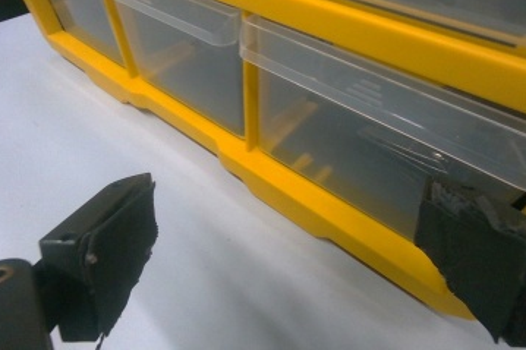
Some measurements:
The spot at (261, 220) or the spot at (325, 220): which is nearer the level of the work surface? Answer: The spot at (261, 220)
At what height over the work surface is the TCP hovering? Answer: 7.2 centimetres
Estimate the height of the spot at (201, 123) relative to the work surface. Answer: 2.4 centimetres
